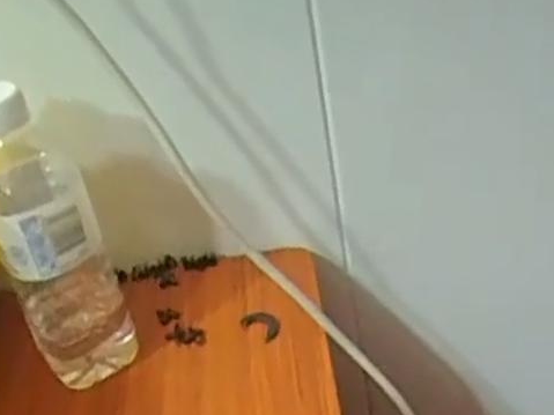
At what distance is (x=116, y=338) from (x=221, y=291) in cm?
8.6

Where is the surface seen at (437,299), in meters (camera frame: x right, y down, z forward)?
(0.137, 0.079, 0.718)

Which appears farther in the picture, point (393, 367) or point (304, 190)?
point (393, 367)

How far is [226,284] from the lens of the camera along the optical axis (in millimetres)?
651

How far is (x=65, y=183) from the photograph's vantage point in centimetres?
56.7

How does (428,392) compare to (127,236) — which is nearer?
(127,236)

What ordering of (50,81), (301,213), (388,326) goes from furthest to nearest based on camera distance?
(388,326), (301,213), (50,81)

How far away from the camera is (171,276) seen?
2.240ft

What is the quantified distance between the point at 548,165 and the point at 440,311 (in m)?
0.252

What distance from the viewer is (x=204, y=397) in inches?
22.50

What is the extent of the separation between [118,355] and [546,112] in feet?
1.138

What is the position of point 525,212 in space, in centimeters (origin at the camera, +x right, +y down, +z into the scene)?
(17.3, 0.3, 58.8)

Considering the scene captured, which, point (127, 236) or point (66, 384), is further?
point (127, 236)

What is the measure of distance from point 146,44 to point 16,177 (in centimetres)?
12.7

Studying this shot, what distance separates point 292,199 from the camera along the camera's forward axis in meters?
0.687

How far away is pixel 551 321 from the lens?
725 mm

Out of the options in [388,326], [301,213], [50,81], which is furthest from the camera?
[388,326]

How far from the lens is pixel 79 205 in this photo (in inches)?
20.92

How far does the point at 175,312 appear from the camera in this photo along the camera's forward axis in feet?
2.100

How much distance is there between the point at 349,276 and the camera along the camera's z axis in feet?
2.367

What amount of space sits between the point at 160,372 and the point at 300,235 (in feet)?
0.561

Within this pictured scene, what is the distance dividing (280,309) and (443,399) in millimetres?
287

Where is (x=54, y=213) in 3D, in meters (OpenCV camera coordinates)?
(-0.133, 0.003, 0.510)
